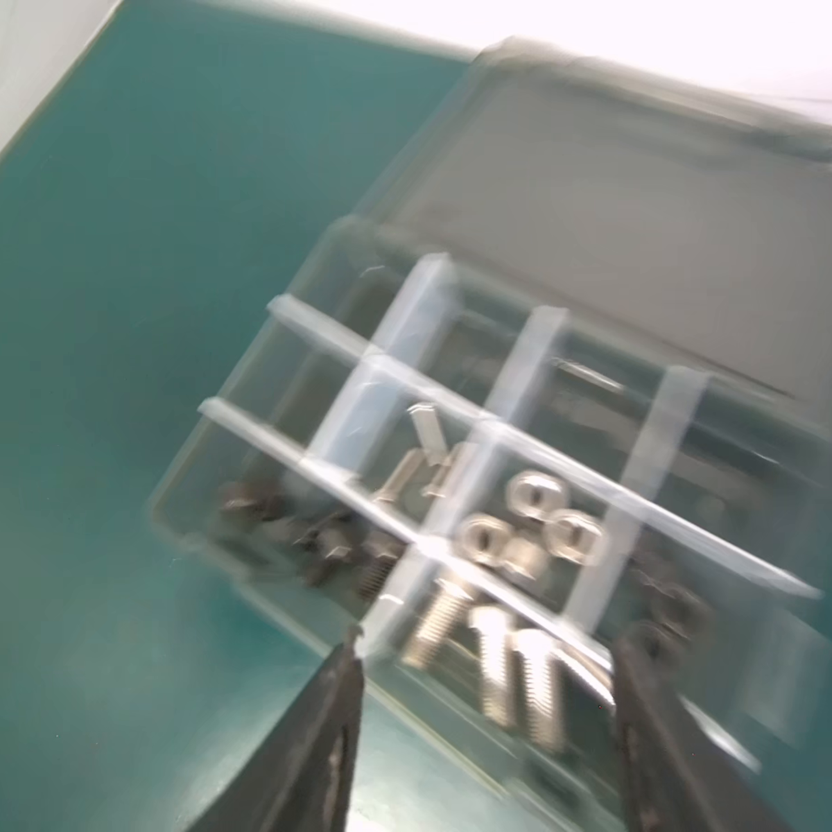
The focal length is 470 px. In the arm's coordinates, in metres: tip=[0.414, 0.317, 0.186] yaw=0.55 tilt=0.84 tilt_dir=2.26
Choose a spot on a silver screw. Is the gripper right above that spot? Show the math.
Silver screw: at (492, 619)
Where the gripper would land: (523, 622)
Gap right in the picture ≈ -0.015 m
Gap up in the picture ≈ 0.002 m
Picture right, in the arm's axes = (cos(yaw), sin(yaw)) = (cos(0.55), sin(0.55)) = (0.853, 0.523)
Picture up, in the arm's axes = (-sin(yaw), cos(yaw)) = (-0.523, 0.853)
Move = gap right * picture right + gap up * picture up = -0.015 * (0.853, 0.523) + 0.002 * (-0.523, 0.853) = (-0.014, -0.006) m
Goal = tip + move = (0.414, 0.317) + (-0.014, -0.006) = (0.400, 0.311) m
Distance to move = sqrt((-0.014)^2 + (-0.006)^2) = 0.015 m
Lined up (within 0.02 m)? 0.015 < 0.02, so yes
